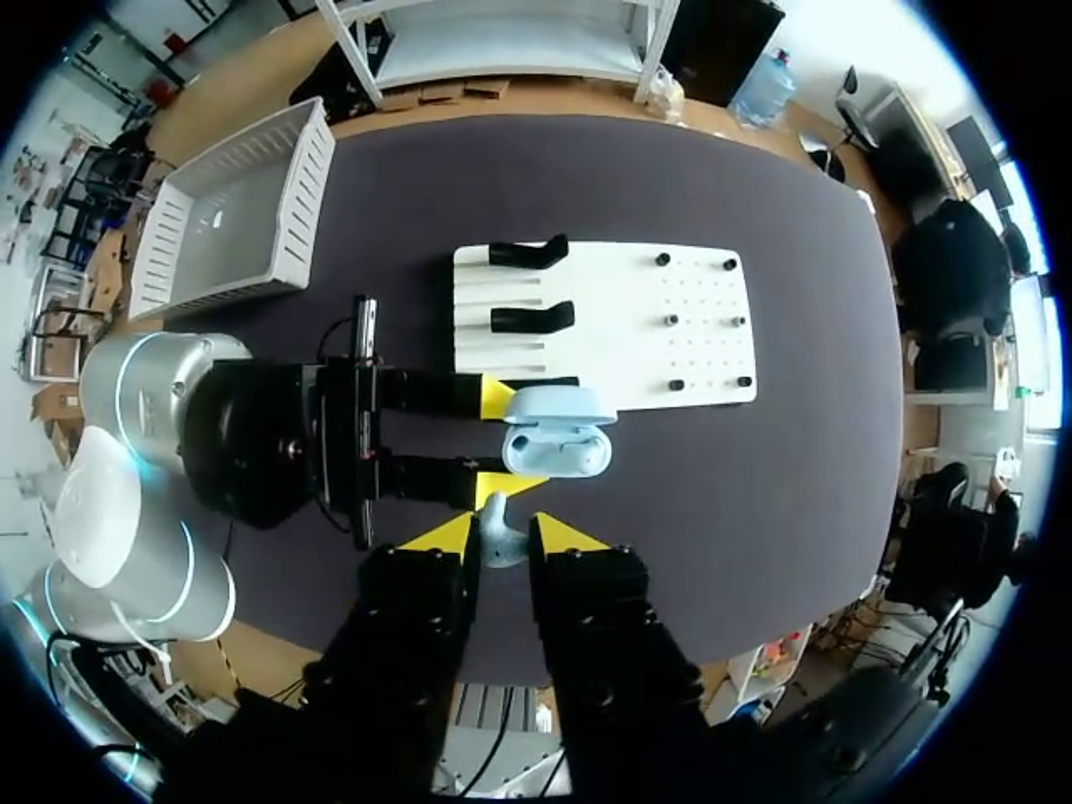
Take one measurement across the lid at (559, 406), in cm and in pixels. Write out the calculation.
True size ≈ 4.0 cm
Edge pixels: (508, 406), (605, 406)
Size in pixels = 605 - 508 = 97 px
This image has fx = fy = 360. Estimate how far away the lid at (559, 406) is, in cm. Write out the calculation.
Distance from the camera = focal length × true size / size in pixels = 360 × 4.0 / 97 = 14.8 cm
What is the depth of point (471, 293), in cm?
31.2
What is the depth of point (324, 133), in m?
0.296
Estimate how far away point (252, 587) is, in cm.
31.8
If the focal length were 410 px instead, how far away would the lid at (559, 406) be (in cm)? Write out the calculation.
Distance from the camera = focal length × true size / size in pixels = 410 × 4.0 / 97 = 16.9 cm
